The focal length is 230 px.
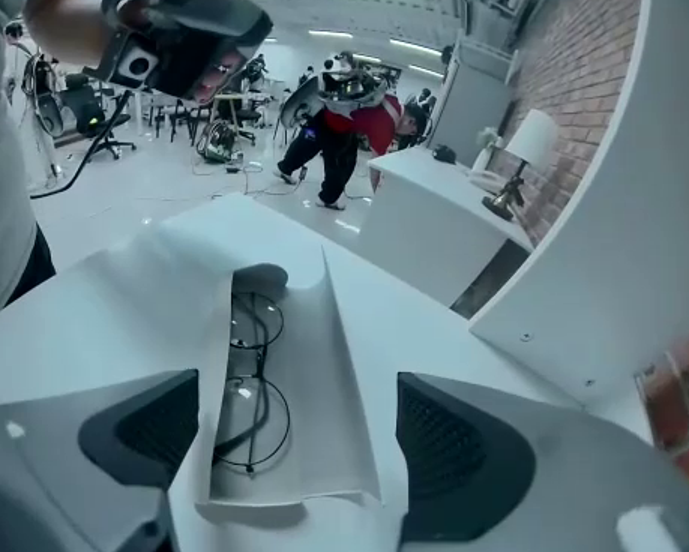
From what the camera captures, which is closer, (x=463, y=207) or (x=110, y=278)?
(x=110, y=278)

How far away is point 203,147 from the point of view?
1864 millimetres

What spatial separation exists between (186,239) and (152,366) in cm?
14.5

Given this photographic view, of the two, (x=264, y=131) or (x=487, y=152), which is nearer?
(x=487, y=152)

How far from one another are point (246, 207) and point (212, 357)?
221mm

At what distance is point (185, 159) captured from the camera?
194.5cm

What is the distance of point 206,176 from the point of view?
180.1 centimetres

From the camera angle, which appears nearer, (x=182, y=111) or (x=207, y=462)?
(x=207, y=462)

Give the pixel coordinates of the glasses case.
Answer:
(350,380)

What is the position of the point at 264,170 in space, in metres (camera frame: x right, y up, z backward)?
(-0.853, 1.183, -2.238)

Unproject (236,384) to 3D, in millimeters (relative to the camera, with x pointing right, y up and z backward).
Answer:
(-70, -75, -132)

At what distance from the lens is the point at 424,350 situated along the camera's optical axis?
0.208m

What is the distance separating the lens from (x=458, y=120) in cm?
163.0

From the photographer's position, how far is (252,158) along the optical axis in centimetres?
241.6

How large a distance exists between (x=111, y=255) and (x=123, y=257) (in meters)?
0.016

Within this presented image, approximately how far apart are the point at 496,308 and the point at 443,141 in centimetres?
209.5

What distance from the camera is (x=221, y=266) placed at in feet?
0.650

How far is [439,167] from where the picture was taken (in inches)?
42.51
